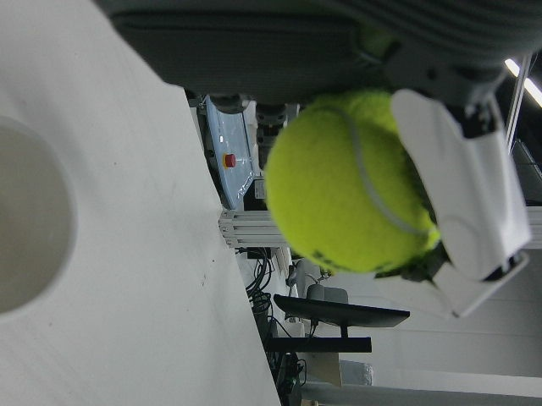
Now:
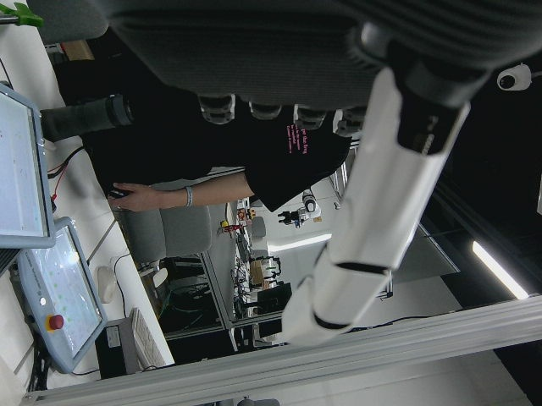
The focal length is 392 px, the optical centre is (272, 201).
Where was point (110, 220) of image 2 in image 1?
hidden
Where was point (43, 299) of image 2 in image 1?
[222, 137]
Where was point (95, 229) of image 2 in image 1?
hidden
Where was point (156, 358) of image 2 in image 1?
hidden
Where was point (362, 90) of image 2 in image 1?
on the gripper
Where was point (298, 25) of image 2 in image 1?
on the gripper
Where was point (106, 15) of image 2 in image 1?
on the gripper
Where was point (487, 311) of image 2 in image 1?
out of view
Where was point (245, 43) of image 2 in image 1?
on the gripper
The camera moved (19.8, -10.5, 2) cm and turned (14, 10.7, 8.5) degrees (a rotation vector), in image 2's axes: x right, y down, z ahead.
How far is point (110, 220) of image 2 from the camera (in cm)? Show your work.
In image 1: hidden, so can't triangulate
Depth by eye: about 106.6 cm
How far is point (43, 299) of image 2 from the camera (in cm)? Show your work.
In image 1: (222, 137)
Lens distortion: small
Corrected for the turn = (222, 137) rotated by (-14, -10.7, -8.5) degrees = (143, 247)
Parallax in x = 143 - 43 = 100 px
Pixels from centre = 143 - 272 = -129 px
Depth = (focal length * move right - pixels from centre * move ahead) / parallax = (392 * 19.8 - (-129) * 2) / 100 = (7761.6 - (-258)) / 100 = 8019.6 / 100 = 80.2 cm
